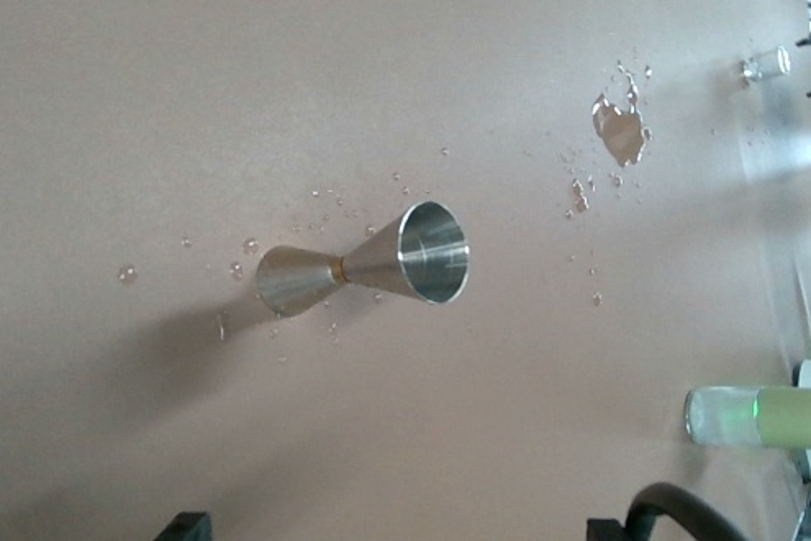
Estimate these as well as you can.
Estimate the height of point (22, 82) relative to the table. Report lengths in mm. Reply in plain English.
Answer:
It's 0 millimetres up.
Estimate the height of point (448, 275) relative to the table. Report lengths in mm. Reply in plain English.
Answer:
It's 109 millimetres up.
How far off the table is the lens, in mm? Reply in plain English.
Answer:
The camera is at 312 millimetres.
